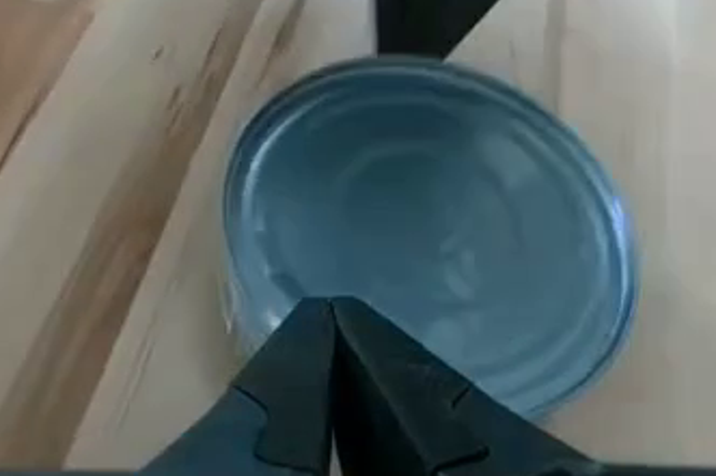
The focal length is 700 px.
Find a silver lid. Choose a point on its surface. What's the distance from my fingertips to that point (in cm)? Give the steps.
Where the fingertips would meet: pixel (337, 332), depth ≈ 11.0 cm
Silver lid: pixel (423, 201), depth ≈ 14.7 cm
Forward = object depth − fingertip depth = 14.7 − 11.0 = 3.7 cm
Right of the fingertips ≈ 2.2 cm
Down from the fingertips ≈ -2.1 cm
Distance = √(forward² + right² + down²) = √(3.7² + 2.2² + (-2.1)²) = 4.8 cm
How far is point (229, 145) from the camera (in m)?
0.185
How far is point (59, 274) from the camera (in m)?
0.162
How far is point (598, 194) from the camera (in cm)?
14.5
